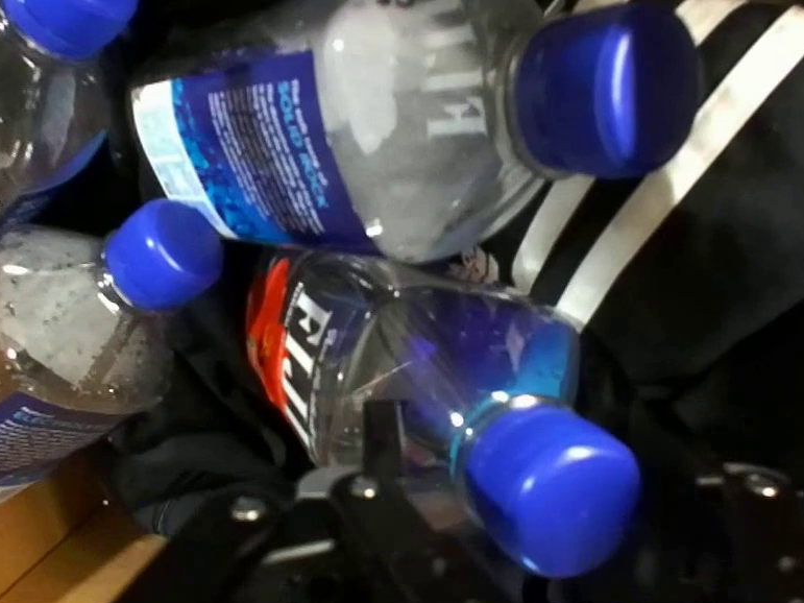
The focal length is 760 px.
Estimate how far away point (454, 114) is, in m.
0.162
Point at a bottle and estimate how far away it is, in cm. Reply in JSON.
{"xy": [27, 363], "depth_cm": 23.8}
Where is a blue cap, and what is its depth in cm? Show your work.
Position in the image: (607, 95)
Edges: (515, 99), (700, 83)
Apparent size = sqrt((700 - 515)**2 + (99 - 83)**2) = 186 px
True size ~ 3.4 cm
Depth = focal length * true size / apparent size = 760 * 3.4 / 186 = 13.9 cm
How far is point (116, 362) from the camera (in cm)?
24.7
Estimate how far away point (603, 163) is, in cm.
14.3
